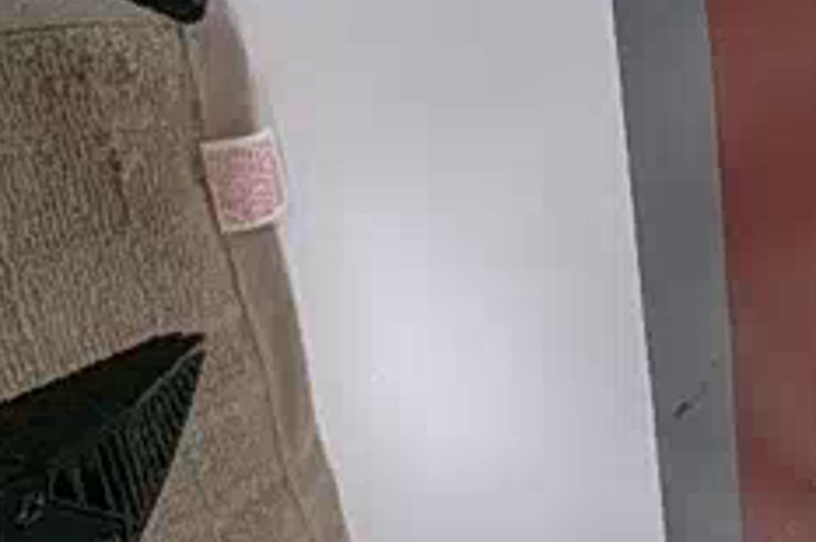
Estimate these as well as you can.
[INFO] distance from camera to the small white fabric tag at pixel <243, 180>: 21.6 cm
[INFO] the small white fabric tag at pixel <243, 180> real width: 1.9 cm
